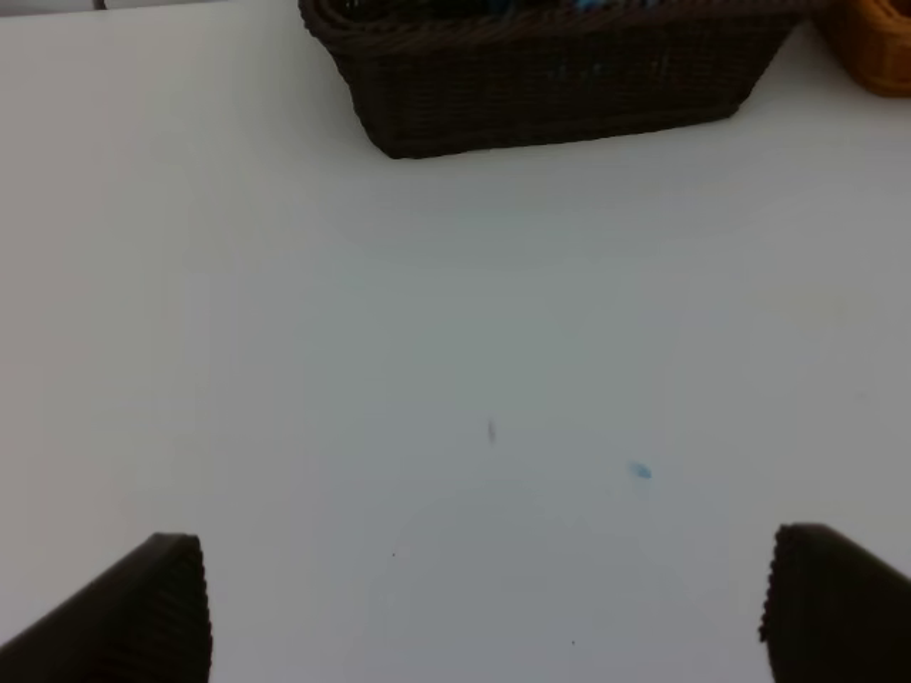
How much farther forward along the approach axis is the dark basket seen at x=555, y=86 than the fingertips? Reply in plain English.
The approach-axis offset between the TCP and the dark basket seen at x=555, y=86 is 43.0 cm.
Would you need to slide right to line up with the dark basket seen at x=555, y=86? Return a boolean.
True
